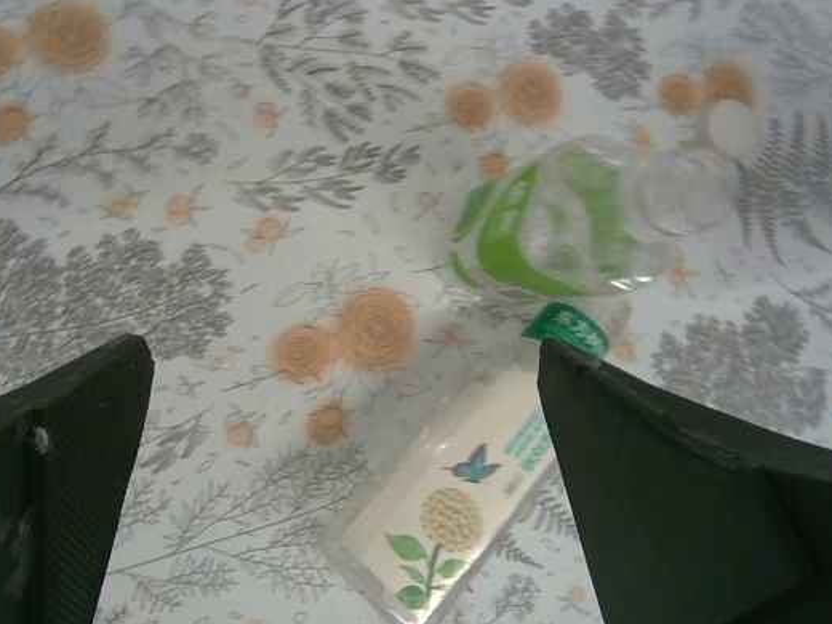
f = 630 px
For a two-finger grasp, how wide is the bottle at column 583, row 221?
Answer:
64 mm
